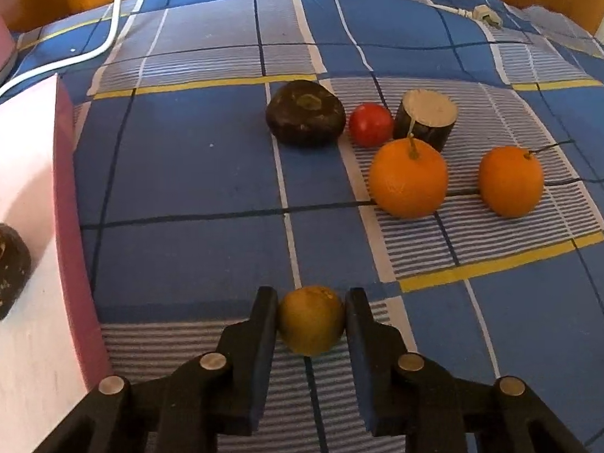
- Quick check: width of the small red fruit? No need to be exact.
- 24 millimetres
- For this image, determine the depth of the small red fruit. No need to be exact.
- 174 millimetres
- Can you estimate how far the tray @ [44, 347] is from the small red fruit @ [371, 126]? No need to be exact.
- 193 millimetres
